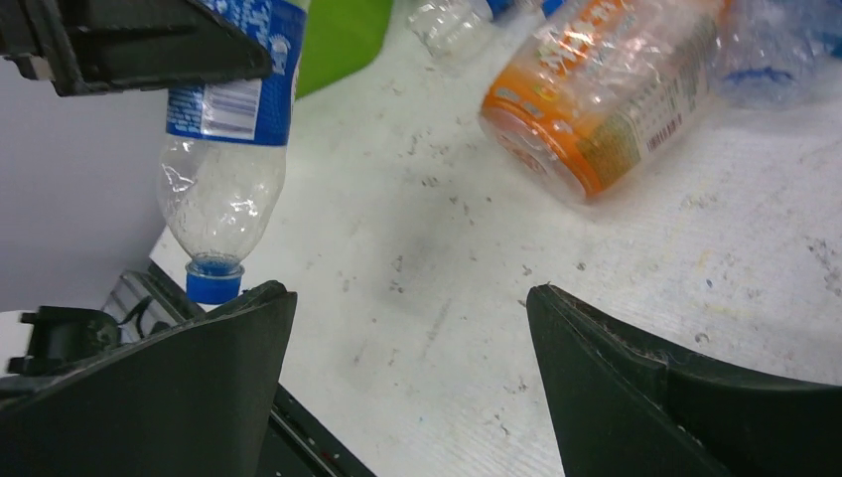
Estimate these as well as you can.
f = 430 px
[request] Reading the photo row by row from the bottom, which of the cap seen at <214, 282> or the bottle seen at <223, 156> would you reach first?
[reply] the cap
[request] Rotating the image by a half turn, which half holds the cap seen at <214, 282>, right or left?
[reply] right
